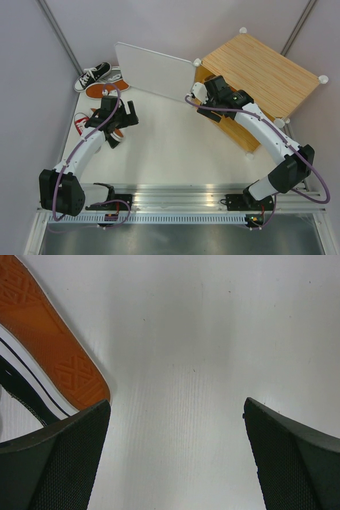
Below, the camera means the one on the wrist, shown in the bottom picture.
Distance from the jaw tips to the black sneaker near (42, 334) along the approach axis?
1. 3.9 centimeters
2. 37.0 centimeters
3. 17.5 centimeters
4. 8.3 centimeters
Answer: 4. 8.3 centimeters
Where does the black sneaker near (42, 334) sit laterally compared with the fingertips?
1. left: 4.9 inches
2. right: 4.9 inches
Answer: 1. left: 4.9 inches
